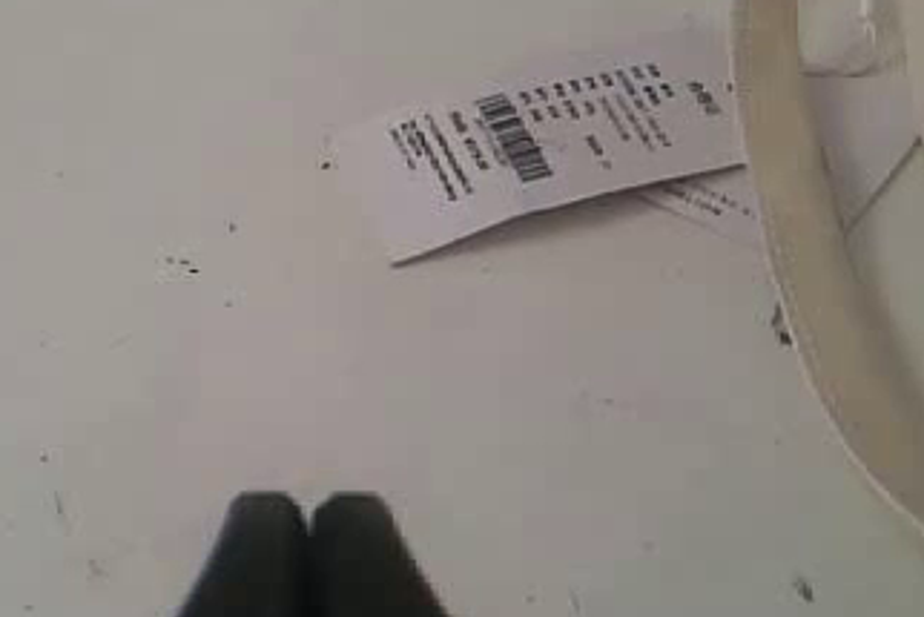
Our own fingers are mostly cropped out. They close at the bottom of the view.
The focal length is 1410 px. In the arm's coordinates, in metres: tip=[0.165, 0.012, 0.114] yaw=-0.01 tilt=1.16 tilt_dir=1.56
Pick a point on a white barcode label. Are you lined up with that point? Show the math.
White barcode label: at (540, 139)
Where the gripper would land, going straight down: below the image
Offset right in the image ≈ 0.060 m
Offset up in the image ≈ 0.204 m
Image right, in the arm's axes = (cos(yaw), sin(yaw)) = (cos(-0.01), sin(-0.01)) = (1.000, -0.010)
Image up, in the arm's axes = (-sin(yaw), cos(yaw)) = (0.010, 1.000)
Move = offset right * image right + offset up * image up = 0.060 * (1.000, -0.010) + 0.204 * (0.010, 1.000) = (0.062, 0.203) m
Goal = tip + move = (0.165, 0.012) + (0.062, 0.203) = (0.227, 0.215) m
Length of the move = sqrt(0.062^2 + 0.203^2) = 0.212 m
Lined up (within 0.02 m)? 0.212 >= 0.02, so no
